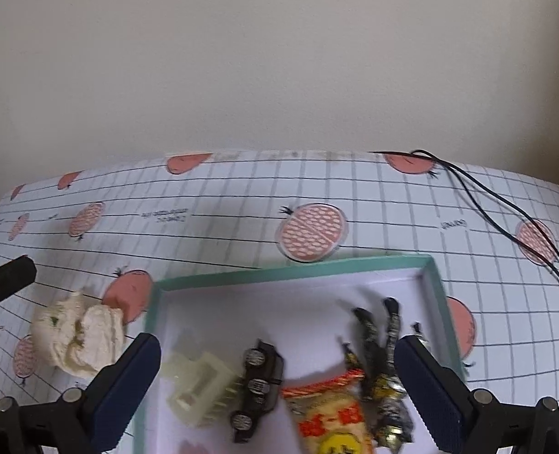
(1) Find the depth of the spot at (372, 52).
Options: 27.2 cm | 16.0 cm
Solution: 27.2 cm
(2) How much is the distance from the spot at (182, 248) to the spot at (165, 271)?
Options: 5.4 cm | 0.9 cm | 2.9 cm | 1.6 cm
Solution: 2.9 cm
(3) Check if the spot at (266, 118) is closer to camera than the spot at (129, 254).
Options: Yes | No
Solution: No
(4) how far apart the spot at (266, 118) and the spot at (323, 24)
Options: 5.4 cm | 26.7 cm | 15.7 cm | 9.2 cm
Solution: 15.7 cm
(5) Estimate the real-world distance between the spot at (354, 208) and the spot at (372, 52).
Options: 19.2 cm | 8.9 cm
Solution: 19.2 cm
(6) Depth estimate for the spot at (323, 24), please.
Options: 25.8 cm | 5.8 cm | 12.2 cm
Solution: 25.8 cm
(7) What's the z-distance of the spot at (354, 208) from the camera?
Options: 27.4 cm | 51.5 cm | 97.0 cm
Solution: 27.4 cm
